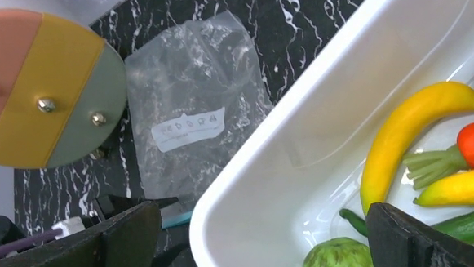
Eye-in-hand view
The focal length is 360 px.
Input: Left or right: where is the white plastic tub seen at column 436, row 16 relative to the jaws?
Output: right
Input: How much more forward travel do the fingers need to be level with the white plastic tub seen at column 436, row 16? Answer in mm.
Output: approximately 194 millimeters
